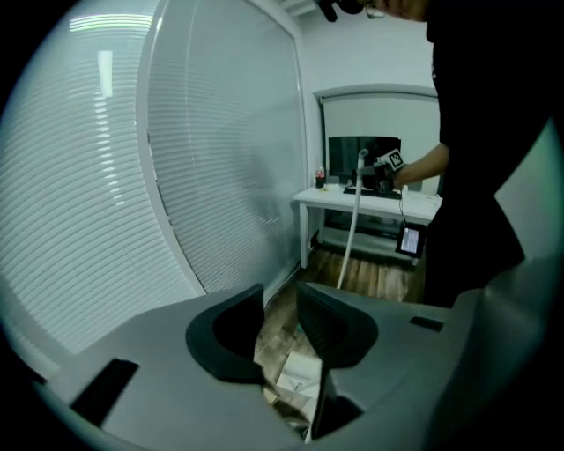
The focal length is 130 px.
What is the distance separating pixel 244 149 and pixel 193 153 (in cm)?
26.5

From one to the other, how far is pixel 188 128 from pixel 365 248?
1.81 m

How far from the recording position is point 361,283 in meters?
1.02

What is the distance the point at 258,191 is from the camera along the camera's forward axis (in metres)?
0.75

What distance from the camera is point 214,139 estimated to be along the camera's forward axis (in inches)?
18.44

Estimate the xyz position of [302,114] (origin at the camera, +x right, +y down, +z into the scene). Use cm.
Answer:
(19.4, -94.2, 96.7)

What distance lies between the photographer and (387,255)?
4.110 ft

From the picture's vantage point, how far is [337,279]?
1.10 metres

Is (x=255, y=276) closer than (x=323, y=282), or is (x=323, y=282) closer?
(x=255, y=276)

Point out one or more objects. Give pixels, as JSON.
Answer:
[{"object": "dustpan", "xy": [298, 380]}]

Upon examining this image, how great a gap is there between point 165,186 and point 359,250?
68.14 inches

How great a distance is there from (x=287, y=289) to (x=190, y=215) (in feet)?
3.14

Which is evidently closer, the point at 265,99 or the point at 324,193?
the point at 265,99

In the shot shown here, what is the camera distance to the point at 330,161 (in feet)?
3.68

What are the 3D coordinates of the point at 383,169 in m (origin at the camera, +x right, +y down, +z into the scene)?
(0.380, -0.196, 0.398)

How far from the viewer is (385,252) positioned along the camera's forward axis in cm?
126.2

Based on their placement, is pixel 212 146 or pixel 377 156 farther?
pixel 377 156

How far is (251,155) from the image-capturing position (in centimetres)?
64.9
